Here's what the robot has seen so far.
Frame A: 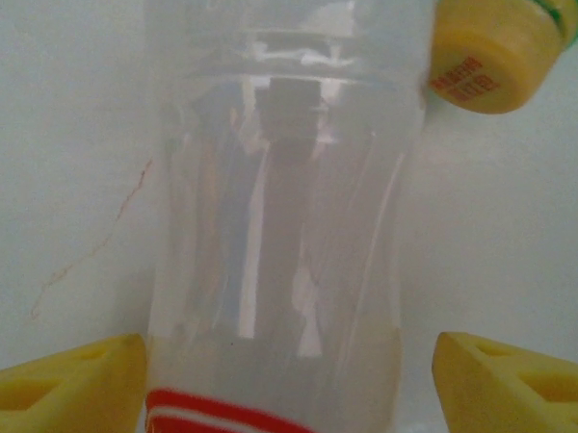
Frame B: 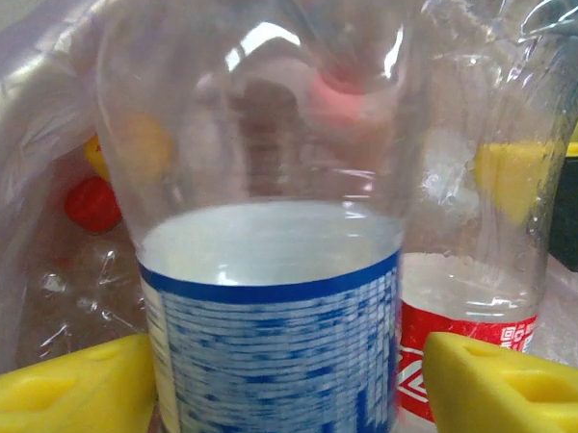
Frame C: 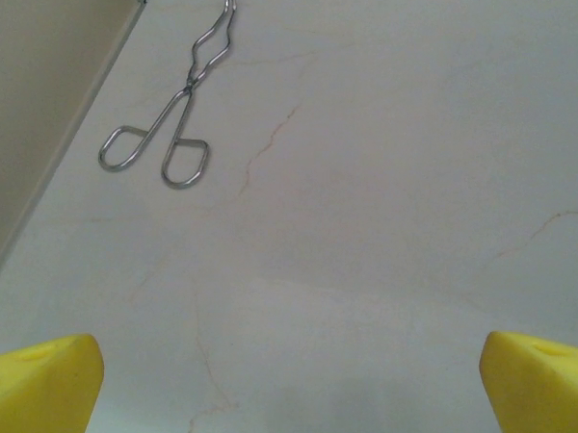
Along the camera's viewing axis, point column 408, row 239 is 26.3 centimeters out.
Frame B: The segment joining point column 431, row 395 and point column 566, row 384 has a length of 3.1 centimeters.
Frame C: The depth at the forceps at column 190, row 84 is 35.2 centimeters.
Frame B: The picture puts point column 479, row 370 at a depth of 7.0 centimeters.
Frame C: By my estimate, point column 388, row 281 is 25.2 centimeters from the camera.
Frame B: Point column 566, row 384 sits 6.7 centimeters from the camera.
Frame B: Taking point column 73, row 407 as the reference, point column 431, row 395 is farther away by 3.0 centimeters.
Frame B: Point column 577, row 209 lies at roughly 16.5 centimeters from the camera.
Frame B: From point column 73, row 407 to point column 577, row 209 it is 19.4 centimeters.
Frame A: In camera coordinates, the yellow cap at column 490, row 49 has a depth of 8.0 centimeters.
